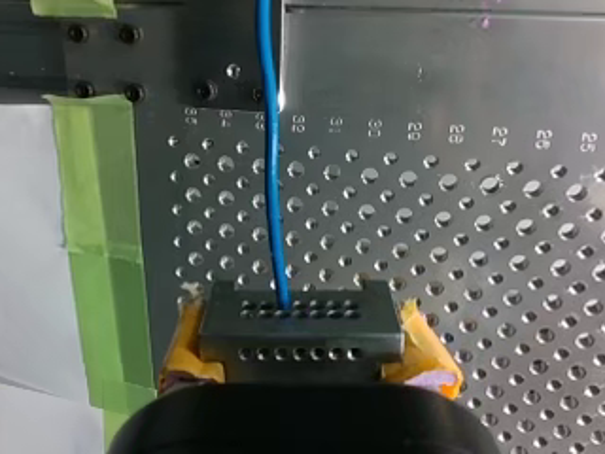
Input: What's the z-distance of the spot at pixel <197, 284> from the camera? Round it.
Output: ~35 centimetres.
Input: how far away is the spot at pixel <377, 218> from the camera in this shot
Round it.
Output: ~31 centimetres.
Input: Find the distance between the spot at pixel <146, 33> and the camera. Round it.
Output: ~30 centimetres.
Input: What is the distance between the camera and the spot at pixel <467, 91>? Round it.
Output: ~28 centimetres.
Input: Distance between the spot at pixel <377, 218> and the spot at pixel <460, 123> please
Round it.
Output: ~6 centimetres.
